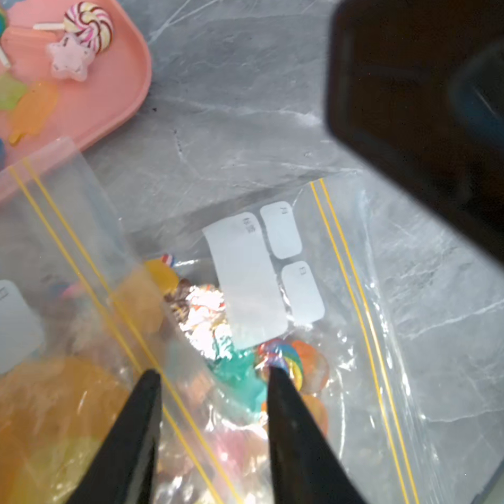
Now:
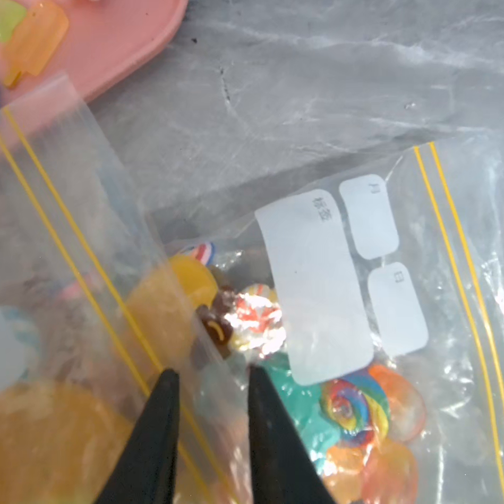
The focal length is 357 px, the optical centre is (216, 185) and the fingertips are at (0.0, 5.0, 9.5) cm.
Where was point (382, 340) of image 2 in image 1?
[294, 316]
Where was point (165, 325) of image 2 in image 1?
[143, 309]
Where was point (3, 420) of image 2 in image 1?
[26, 379]
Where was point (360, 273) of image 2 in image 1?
[276, 268]
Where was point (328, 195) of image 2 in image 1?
[252, 216]
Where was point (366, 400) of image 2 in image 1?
[285, 360]
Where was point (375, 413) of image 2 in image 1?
[292, 369]
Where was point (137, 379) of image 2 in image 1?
[124, 348]
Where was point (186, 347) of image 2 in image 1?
[158, 325]
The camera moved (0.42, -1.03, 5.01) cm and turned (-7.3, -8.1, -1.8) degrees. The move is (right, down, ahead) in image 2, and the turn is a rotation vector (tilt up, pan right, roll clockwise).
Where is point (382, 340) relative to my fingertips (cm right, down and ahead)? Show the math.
In image 1: (294, 316)
Lens distortion: small
Corrected for the turn = (294, 316) rotated by (7.3, 8.1, 1.8) degrees = (341, 274)
Disparity in y = 274 - 340 = -66 px
Pixels from centre = 274 - 185 = 89 px
Depth = (focal length * move down - pixels from centre * move ahead) / disparity = (357 * (-1.03) - 89 * 5.01) / (-66) = (-367.71 - 445.89) / (-66) = -813.6 / (-66) = 12.3 cm
Right of the camera: about 5.7 cm
Down from the camera: about 5.0 cm
From the fingertips = (right, down, depth) - fingertips = (5.7, 5.0, 12.3) - (0.0, 5.0, 9.5) = (5.7, 0.0, 2.8) cm
Between the fingers? no
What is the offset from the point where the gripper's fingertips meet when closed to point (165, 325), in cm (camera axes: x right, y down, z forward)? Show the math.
In image 1: (143, 309)
Lens distortion: small
Corrected for the turn = (143, 309) rotated by (7.3, 8.1, 1.8) degrees = (193, 257)
Disparity in y = 257 - 325 = -68 px
Pixels from centre = 257 - 185 = 72 px
Depth = (focal length * move down - pixels from centre * move ahead) / disparity = (357 * (-1.03) - 72 * 5.01) / (-68) = (-367.71 - 360.72) / (-68) = -728.43 / (-68) = 10.7 cm
Right of the camera: about -1.5 cm
Down from the camera: about 3.9 cm
From the fingertips = (right, down, depth) - fingertips = (-1.5, 3.9, 10.7) - (0.0, 5.0, 9.5) = (-1.5, -1.1, 1.2) cm
Between the fingers? no
